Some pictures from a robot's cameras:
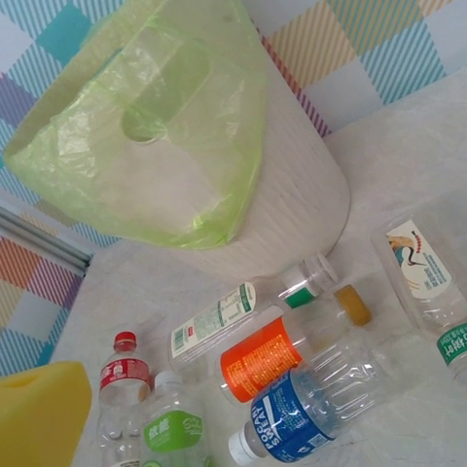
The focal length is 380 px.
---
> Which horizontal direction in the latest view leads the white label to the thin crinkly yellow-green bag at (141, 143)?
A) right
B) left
B) left
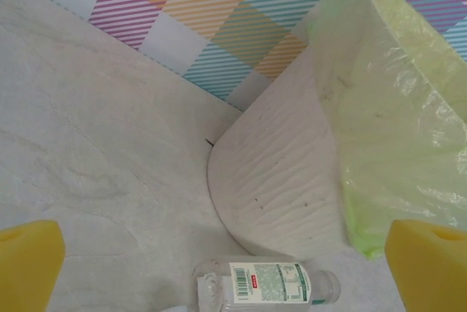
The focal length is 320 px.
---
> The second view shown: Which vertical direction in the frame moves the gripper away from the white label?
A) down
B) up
B) up
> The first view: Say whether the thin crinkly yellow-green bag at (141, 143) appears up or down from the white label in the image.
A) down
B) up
B) up
